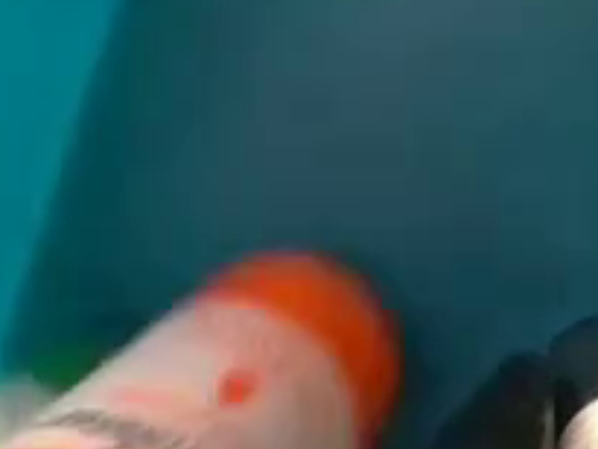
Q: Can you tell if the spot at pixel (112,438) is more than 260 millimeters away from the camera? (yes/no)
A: no
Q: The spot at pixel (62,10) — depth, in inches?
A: 6.1 inches
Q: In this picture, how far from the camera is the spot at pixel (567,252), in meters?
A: 0.137 meters
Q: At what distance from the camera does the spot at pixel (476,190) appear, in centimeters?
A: 14.0 centimeters
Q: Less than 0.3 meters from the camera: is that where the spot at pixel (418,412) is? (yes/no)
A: yes
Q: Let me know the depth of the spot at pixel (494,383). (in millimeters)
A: 95 millimeters
